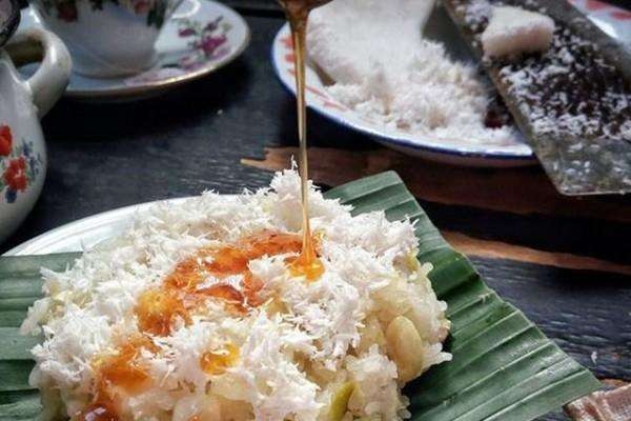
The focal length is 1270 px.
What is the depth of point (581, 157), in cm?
61.4
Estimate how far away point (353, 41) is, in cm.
73.9
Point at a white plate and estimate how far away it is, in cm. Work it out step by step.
Location: (82, 232)
Edges: (4, 255), (185, 198)
Apparent size = √((185 - 4)² + (255 - 198)²) = 190 px
True size ≈ 8.5 cm
Depth = focal length × true size / apparent size = 1270 × 8.5 / 190 = 56.8 cm
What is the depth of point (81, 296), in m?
0.50
